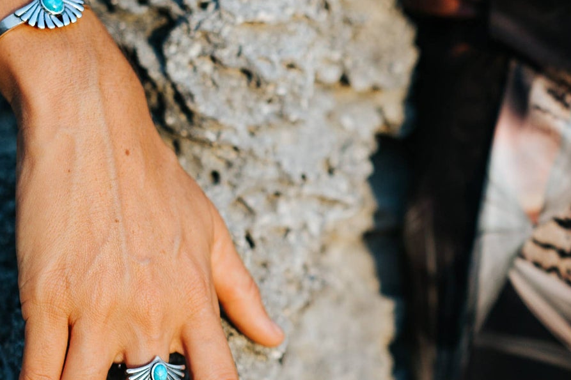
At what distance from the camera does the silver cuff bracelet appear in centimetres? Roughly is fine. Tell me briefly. Looks like 44 centimeters.
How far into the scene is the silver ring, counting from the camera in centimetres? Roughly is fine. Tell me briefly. The camera is 43 centimeters from the silver ring.
